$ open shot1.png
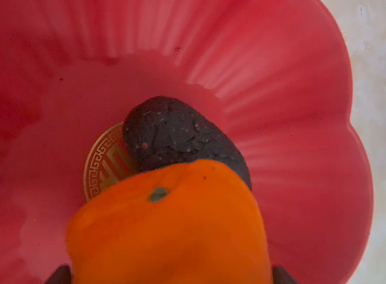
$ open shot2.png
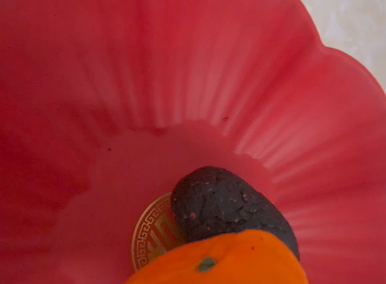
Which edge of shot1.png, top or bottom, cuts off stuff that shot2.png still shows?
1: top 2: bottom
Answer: 1
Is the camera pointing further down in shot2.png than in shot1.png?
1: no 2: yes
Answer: 1
